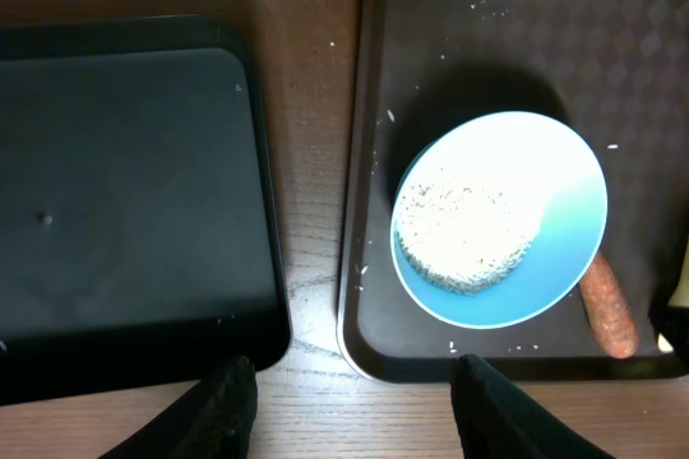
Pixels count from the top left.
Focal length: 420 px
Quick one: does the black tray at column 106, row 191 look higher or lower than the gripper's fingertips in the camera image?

higher

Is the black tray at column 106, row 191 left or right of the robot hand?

left

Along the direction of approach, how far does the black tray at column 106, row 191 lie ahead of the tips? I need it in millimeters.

148mm

